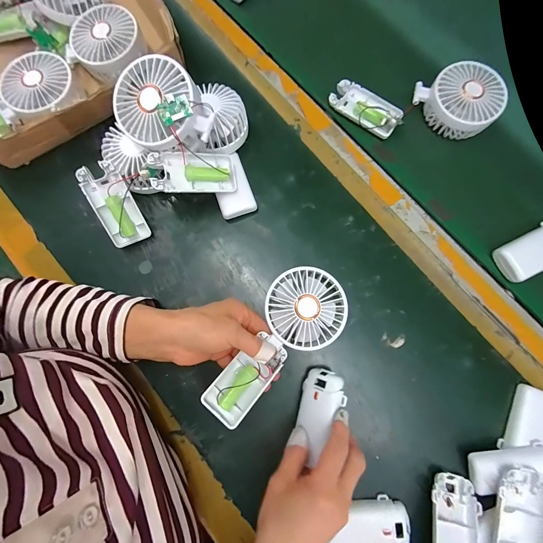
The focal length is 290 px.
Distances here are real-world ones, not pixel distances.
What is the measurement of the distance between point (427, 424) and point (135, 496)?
0.986 ft

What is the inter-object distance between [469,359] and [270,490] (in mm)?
263

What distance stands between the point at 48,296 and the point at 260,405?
25.1 centimetres

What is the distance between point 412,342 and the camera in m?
0.337

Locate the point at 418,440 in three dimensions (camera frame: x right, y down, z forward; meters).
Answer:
(0.165, 0.191, 0.323)

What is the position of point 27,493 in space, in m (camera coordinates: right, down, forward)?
(-0.141, 0.128, 0.166)

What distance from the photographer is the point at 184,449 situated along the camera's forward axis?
316 mm

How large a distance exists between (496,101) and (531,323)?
0.900 feet

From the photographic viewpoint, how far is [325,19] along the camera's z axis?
1.702ft

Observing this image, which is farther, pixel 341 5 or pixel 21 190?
pixel 341 5

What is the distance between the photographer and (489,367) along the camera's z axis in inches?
13.15

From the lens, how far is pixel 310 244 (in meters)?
0.358

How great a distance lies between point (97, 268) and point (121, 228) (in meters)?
0.060

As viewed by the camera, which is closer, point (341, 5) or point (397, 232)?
point (397, 232)

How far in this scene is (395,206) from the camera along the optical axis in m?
0.362

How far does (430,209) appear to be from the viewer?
370mm

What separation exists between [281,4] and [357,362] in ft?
1.896

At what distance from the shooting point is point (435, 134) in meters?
0.389

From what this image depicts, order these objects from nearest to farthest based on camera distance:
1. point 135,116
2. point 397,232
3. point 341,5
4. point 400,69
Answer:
point 135,116
point 397,232
point 341,5
point 400,69

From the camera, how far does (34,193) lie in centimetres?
38.1

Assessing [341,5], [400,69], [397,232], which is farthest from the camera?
[400,69]

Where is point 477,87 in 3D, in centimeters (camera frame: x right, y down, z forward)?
(25.2, -22.4, 35.1)

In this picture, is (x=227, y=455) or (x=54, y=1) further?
(x=54, y=1)
